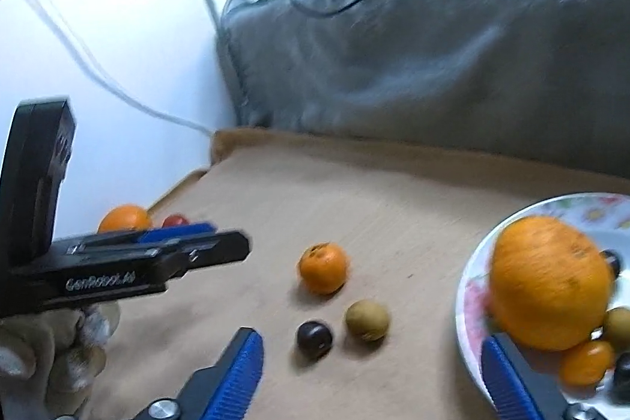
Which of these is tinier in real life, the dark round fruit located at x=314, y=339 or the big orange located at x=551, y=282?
dark round fruit

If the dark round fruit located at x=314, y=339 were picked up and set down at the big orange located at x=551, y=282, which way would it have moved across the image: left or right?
right

